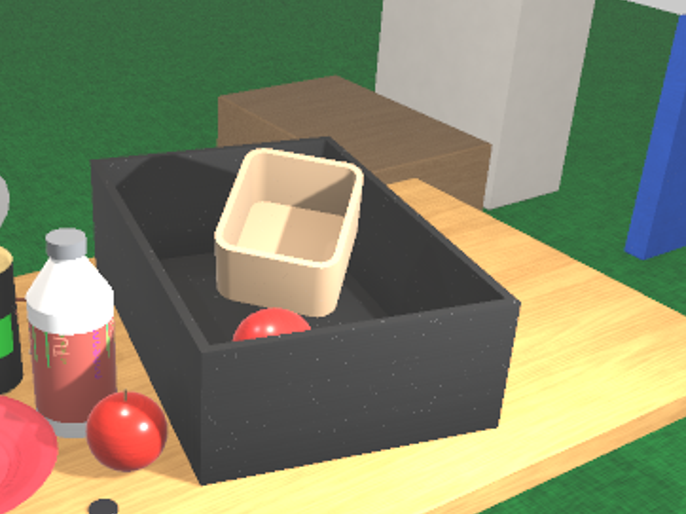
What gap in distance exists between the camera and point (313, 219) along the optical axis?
3.157 ft

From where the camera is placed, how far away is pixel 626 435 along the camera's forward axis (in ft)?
3.013

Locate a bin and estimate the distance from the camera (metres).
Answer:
(288, 222), 0.957 metres

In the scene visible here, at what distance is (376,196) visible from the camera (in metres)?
1.027

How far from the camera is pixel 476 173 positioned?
240.3cm

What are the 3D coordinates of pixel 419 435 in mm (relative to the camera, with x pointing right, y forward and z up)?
(62, 850, -145)

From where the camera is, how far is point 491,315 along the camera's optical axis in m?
0.823

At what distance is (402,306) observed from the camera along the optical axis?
100.2 centimetres

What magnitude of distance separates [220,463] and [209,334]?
0.216 metres

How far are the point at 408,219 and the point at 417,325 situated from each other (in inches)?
7.60

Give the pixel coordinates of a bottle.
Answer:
[71, 334]

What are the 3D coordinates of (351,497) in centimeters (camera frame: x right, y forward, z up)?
(0.7, 78.5, -18.2)

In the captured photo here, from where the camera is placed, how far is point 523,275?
1.137m

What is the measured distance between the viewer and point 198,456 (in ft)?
2.548
